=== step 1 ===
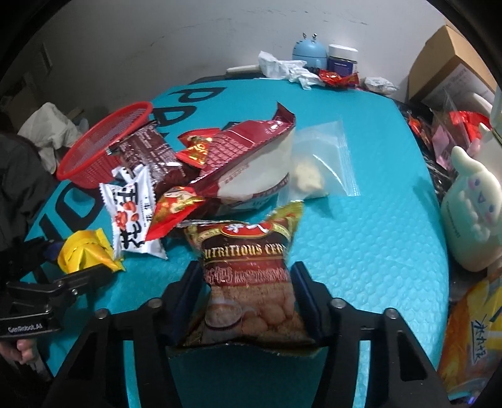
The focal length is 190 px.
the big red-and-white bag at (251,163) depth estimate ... 4.1 inches
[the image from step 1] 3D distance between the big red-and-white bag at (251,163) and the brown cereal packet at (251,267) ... 2.2 inches
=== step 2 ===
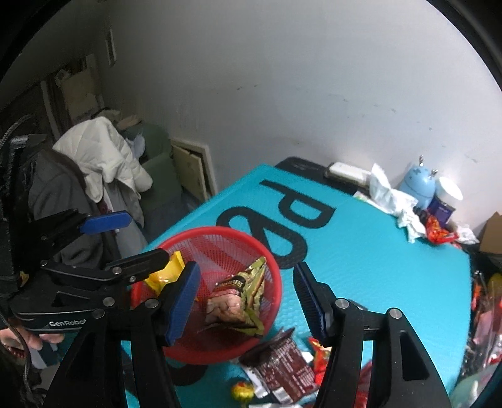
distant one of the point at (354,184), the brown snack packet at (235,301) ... the point at (354,184)
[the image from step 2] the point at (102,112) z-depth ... 57.1 inches
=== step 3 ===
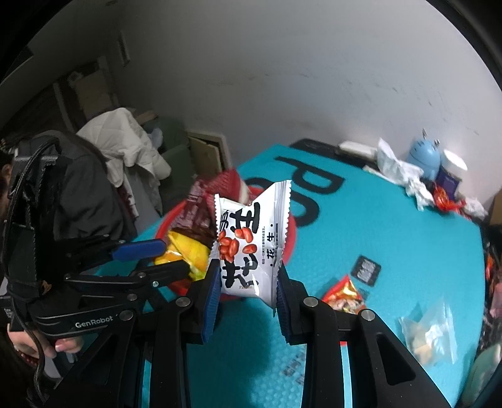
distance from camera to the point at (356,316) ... 2.7 inches
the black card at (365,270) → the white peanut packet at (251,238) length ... 7.7 inches
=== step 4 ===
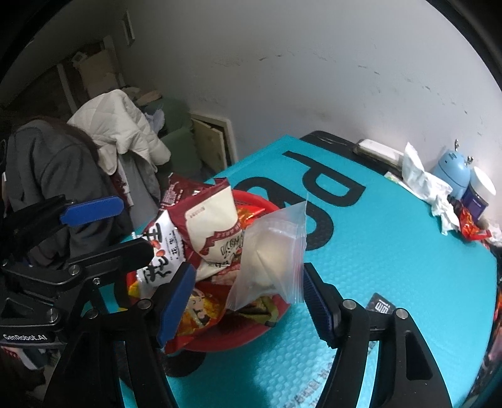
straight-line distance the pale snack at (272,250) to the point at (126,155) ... 25.4 inches
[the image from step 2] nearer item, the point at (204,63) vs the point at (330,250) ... the point at (330,250)
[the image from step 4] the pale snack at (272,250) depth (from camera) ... 5.0 inches
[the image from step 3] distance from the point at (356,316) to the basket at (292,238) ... 5.5 inches
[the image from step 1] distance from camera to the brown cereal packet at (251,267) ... 3.5 inches
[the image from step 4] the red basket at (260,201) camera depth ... 8.4 inches
